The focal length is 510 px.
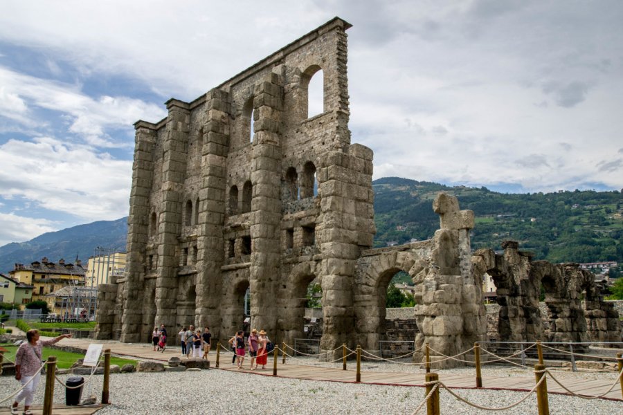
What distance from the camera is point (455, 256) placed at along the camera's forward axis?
52.4 feet

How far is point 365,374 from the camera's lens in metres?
13.6

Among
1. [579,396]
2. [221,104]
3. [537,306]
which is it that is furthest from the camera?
[221,104]

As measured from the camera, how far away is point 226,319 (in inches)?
931

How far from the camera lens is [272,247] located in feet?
70.6

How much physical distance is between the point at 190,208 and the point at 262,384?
1868 cm

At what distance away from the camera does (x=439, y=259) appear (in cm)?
1555

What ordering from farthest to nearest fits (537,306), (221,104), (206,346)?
(221,104) → (537,306) → (206,346)

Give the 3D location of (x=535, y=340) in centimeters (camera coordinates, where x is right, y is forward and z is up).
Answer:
(883, 2009, -525)

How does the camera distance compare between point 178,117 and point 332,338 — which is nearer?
point 332,338

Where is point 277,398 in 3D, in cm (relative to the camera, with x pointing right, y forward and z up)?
(-66, 986, -369)

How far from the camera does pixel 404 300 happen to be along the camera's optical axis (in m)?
63.0

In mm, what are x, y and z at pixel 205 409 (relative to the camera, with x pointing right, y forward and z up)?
(-1852, 8938, -3539)

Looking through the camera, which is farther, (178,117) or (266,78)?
(178,117)

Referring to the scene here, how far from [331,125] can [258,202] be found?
4.48 metres

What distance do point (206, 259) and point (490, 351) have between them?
13.2 m

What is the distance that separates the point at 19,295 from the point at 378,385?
80.3 meters

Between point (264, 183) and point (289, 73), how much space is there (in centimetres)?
559

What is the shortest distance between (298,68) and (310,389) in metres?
16.0

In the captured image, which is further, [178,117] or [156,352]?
[178,117]

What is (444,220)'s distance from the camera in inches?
648

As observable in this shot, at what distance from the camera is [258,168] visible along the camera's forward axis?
22047 mm

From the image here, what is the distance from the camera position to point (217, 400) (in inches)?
384
